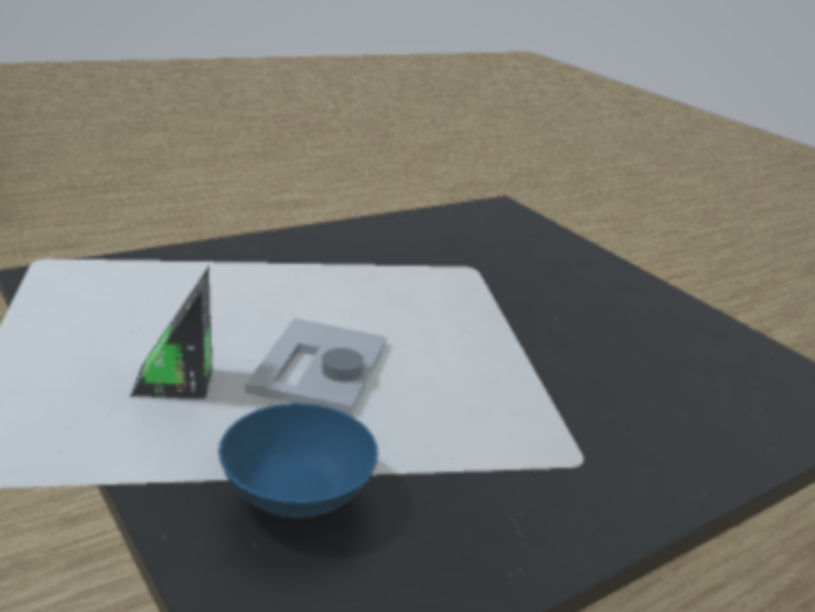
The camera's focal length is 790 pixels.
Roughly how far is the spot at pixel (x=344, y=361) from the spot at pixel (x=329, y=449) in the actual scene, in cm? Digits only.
13.4
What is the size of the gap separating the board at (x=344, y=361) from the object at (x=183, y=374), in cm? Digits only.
3.7
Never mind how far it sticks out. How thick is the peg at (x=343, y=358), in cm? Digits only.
4.4
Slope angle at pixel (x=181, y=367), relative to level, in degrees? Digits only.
90
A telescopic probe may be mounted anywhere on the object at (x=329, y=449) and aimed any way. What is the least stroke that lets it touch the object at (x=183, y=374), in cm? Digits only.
9.5
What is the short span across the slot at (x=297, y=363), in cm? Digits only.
2.5
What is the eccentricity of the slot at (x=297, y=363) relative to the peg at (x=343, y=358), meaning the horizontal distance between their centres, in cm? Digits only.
4.9
